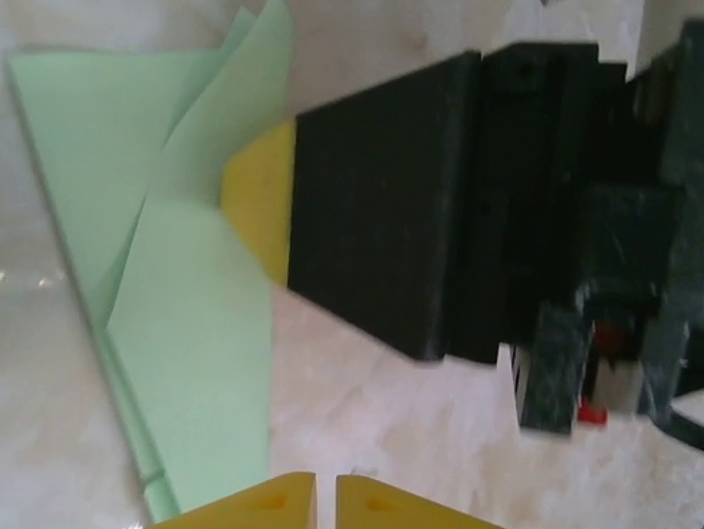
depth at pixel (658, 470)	39.2 cm
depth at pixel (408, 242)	10.0 cm
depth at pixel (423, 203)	9.9 cm
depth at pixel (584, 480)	30.8 cm
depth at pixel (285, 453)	16.4 cm
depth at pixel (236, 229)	12.9 cm
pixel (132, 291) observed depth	13.2 cm
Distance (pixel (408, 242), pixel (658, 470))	38.4 cm
